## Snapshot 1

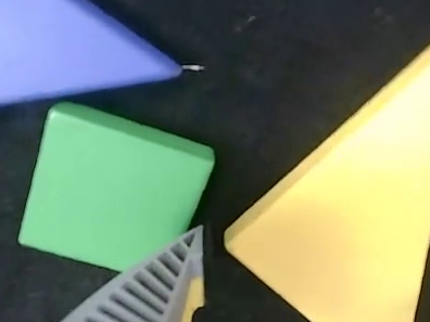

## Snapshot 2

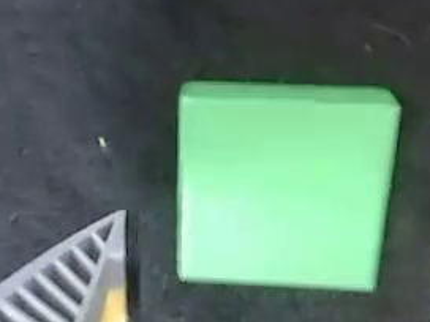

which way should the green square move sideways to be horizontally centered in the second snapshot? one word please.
left

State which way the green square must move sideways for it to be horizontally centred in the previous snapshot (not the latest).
right

